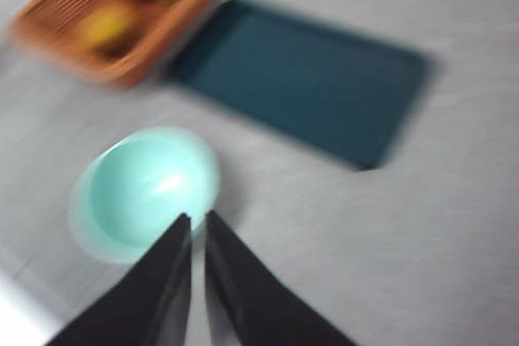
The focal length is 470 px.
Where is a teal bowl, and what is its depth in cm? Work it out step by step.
Position in the image: (159, 174)
Edge pixels: (70, 229), (214, 157)
Apparent size = √((214 - 70)² + (229 - 157)²) = 161 px
Actual size ≈ 16.1 cm
Depth = focal length · actual size / apparent size = 470 · 16.1 / 161 = 47.0 cm
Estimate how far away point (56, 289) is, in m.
0.427
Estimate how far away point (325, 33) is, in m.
0.552
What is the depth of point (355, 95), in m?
0.492
